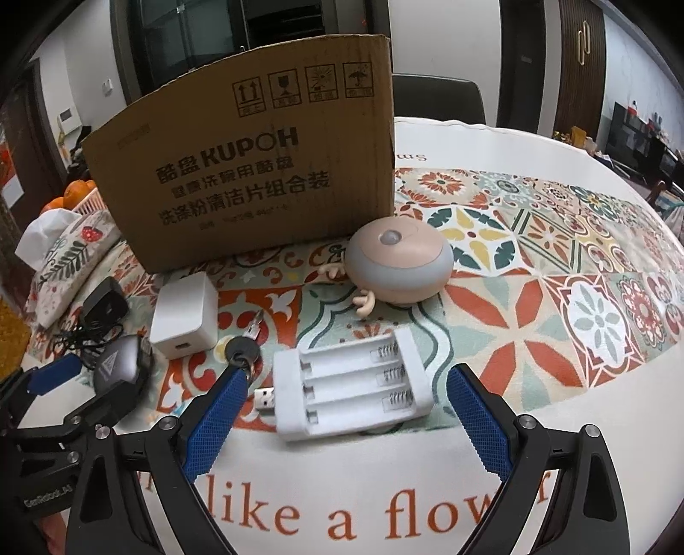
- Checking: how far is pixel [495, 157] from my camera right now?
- Roughly 12.8in
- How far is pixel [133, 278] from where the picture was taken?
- Roughly 8.3in
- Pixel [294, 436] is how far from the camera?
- Roughly 4.2in
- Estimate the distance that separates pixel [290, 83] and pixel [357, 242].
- Roughly 4.2in
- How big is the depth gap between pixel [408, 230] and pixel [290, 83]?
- Roughly 1.8in
